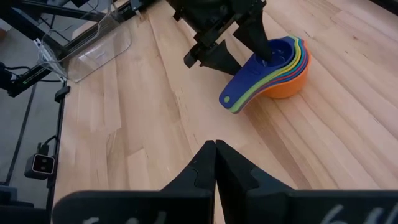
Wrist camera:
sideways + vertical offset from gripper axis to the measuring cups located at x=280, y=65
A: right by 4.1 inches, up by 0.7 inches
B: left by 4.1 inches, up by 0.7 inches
A
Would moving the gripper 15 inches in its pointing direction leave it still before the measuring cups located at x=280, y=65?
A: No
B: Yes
A
